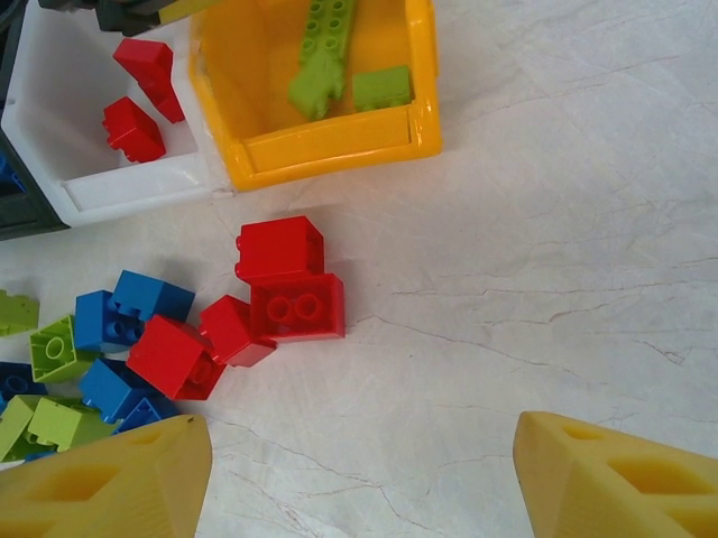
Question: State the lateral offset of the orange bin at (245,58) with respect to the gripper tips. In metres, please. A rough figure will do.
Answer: From here, 0.07m left.

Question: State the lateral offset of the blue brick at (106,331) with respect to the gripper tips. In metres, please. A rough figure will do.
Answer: From here, 0.14m left.

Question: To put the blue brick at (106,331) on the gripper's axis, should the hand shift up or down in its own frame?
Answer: Move down.

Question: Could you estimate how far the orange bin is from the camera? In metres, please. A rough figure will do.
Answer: Its depth is about 0.27m.

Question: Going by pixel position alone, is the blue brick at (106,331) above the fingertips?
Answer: Yes.

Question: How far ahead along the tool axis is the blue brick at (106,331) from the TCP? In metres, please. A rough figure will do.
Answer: 0.14m from the fingertips.

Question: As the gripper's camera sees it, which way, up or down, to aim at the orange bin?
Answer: Shift up, then it points at the orange bin.

